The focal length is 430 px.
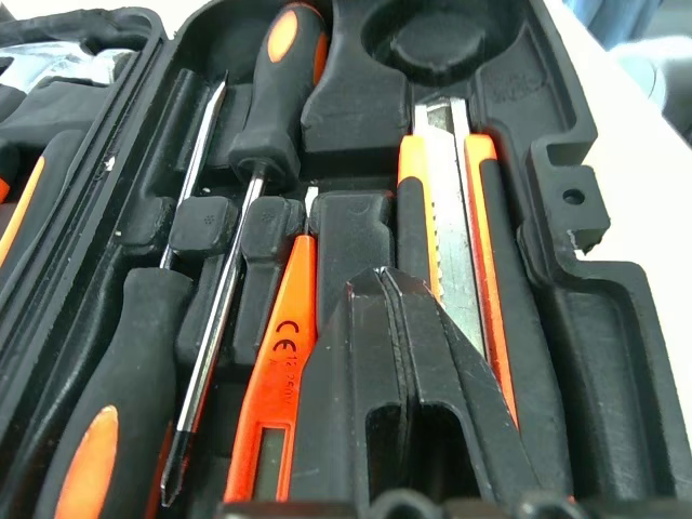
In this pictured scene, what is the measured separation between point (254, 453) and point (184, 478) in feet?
0.07

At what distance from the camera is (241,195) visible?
14.1 cm

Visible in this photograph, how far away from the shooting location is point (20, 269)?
11.7 centimetres

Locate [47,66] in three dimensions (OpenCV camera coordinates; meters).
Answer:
(-0.136, -0.089, 0.191)

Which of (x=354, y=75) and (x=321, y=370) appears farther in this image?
(x=354, y=75)

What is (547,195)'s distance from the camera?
0.328 feet

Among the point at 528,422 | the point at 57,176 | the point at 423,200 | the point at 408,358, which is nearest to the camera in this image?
the point at 408,358

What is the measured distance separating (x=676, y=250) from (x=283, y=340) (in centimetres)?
10.8

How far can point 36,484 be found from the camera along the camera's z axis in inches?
3.84

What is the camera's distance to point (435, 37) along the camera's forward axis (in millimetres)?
159

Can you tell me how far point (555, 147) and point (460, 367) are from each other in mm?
73

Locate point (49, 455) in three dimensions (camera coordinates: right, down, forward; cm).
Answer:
(-7.1, 4.6, 10.1)

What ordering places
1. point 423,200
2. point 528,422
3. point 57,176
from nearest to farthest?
1. point 528,422
2. point 423,200
3. point 57,176

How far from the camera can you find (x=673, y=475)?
66mm

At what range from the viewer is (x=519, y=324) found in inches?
3.73

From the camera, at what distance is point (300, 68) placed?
0.15 m

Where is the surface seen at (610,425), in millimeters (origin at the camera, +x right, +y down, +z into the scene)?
(49, 30, 77)

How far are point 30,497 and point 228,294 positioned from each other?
0.06 metres

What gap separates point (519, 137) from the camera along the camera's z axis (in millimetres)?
115

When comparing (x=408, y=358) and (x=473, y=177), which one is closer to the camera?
(x=408, y=358)

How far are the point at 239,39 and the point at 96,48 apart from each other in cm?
7.1

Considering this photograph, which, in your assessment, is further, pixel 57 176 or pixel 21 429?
pixel 57 176
